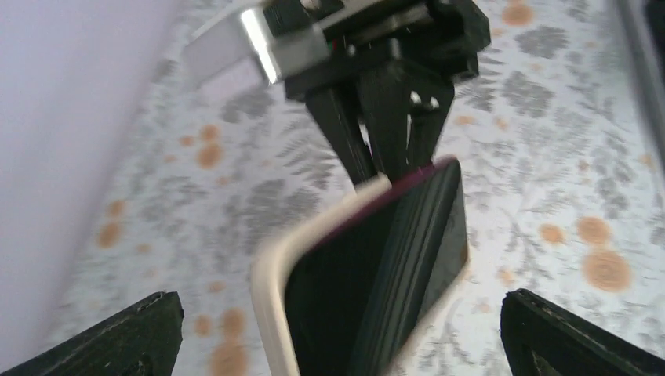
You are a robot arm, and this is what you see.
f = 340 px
Q: my fingertips and the phone near column 354, row 273, less than 5 centimetres apart? (yes/no)
A: yes
